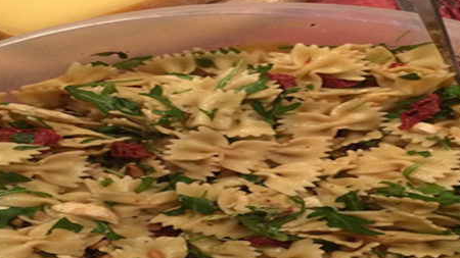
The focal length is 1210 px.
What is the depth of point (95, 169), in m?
0.604
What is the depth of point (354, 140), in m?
0.615
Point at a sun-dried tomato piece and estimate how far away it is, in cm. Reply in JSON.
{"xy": [268, 242], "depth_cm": 56.0}
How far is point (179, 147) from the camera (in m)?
0.600
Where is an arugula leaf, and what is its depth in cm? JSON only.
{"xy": [430, 194], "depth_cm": 57.1}
